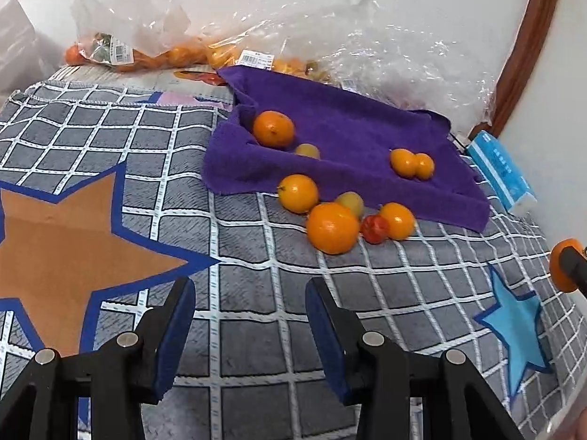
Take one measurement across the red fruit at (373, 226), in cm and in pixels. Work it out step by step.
Real span ~ 2.5 cm
Edges: (372, 214), (375, 244)
Span in the image = sqrt((375 - 372)**2 + (244 - 214)**2) = 30 px
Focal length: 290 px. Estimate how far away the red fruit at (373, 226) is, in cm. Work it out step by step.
Depth = focal length * real span / span in the image = 290 * 2.5 / 30 = 24.2 cm
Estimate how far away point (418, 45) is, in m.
0.338
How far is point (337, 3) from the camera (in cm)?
36.7
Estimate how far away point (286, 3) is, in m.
0.374
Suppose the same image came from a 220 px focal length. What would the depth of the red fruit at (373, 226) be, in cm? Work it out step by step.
Depth = focal length * real span / span in the image = 220 * 2.5 / 30 = 18.3 cm
